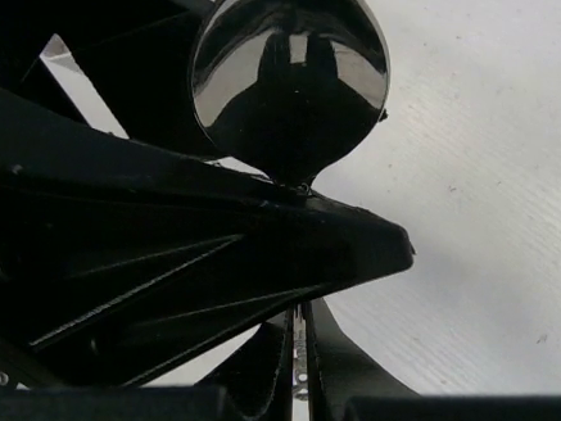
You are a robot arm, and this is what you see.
Is pixel <501, 194> at a shallower depth than pixel <272, 86>?
Answer:
Nope.
What's the depth to pixel <206, 194>, in millimeters?
Answer:
Roughly 91 mm from the viewpoint.
Work out whether pixel <458, 334> or pixel <104, 211> is the more distant one.
Answer:
Pixel <458, 334>.
How far away from the viewer does pixel <471, 100> sit, in millimeters?
Answer:
310 mm or so.
Using depth, how far is pixel <206, 194> from pixel <449, 234>, in millimeters?
Answer:
My estimate is 247 mm.
In this picture, how far from the camera is pixel <449, 234>, in millimeters?
Answer:
I'd say 307 mm.
